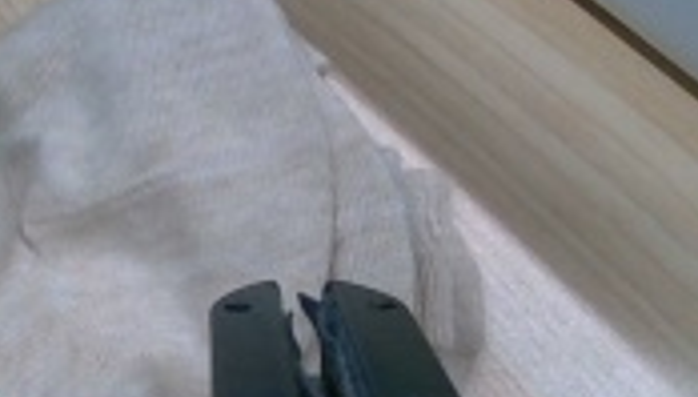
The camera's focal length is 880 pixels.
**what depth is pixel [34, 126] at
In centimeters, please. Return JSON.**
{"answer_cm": 12.2}

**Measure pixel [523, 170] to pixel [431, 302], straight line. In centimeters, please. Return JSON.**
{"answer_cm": 3.7}

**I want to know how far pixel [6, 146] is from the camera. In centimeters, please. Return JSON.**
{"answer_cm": 12.1}

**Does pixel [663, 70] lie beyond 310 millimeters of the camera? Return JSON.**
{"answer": false}

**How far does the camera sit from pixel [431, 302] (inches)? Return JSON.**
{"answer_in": 5.4}

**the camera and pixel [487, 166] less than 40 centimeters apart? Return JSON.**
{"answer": true}

